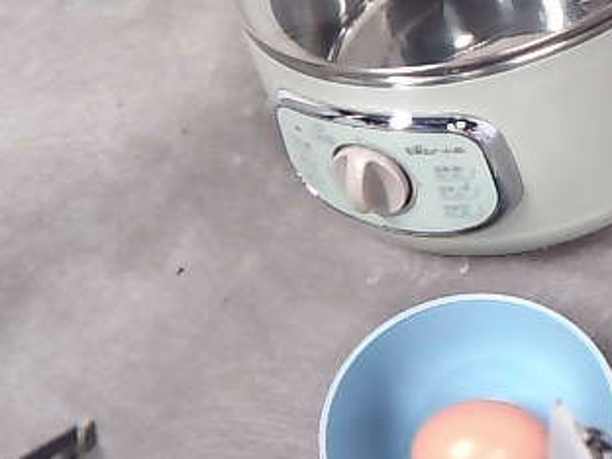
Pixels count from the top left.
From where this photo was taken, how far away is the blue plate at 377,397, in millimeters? 390 millimeters
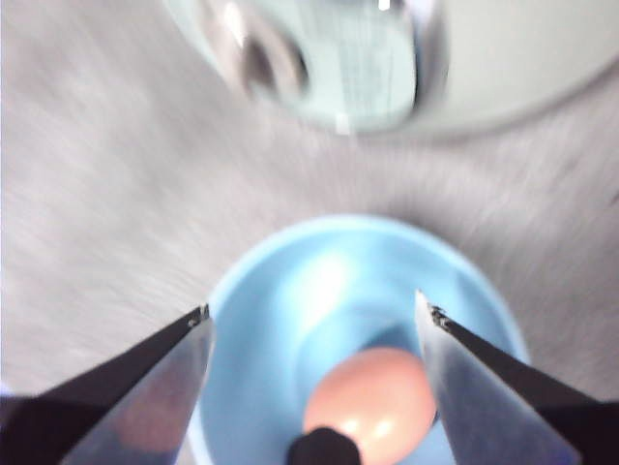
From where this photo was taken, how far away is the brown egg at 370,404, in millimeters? 162 millimeters
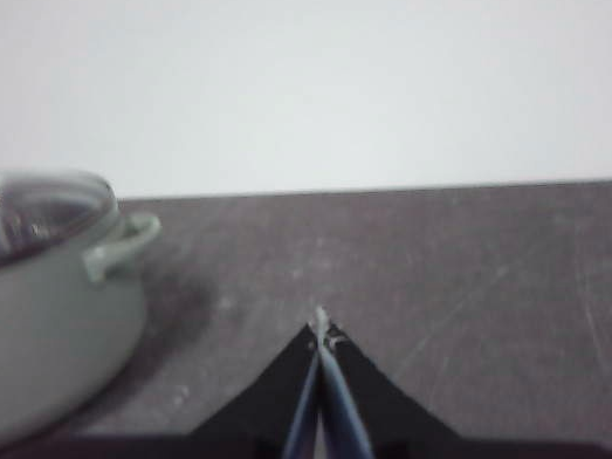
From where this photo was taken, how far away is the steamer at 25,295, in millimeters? 325 millimeters
